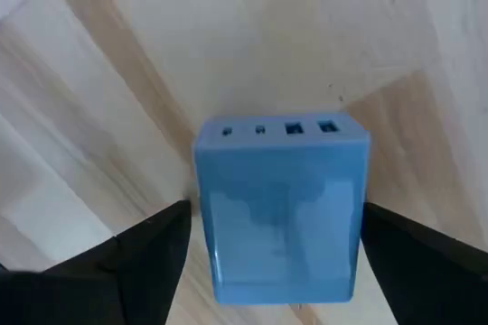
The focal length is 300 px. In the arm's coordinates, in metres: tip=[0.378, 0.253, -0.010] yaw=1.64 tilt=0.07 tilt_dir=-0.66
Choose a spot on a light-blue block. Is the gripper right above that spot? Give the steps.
Light-blue block: at (279, 212)
Where the gripper would land: (276, 214)
Gap right in the picture ≈ -0.001 m
Gap up in the picture ≈ 0.018 m
Picture right, in the arm's axes = (cos(yaw), sin(yaw)) = (cos(1.64), sin(1.64)) = (-0.069, 0.998)
Picture up, in the arm's axes = (-sin(yaw), cos(yaw)) = (-0.998, -0.069)
Move = gap right × picture right + gap up × picture up = -0.001 × (-0.069, 0.998) + 0.018 × (-0.998, -0.069) = (-0.018, -0.002) m
Target = tip + move = (0.378, 0.253) + (-0.018, -0.002) = (0.360, 0.251) m
Distance to move = √((-0.018)² + (-0.002)²) = 0.018 m
Lined up (within 0.02 m)? 0.018 < 0.02, so yes
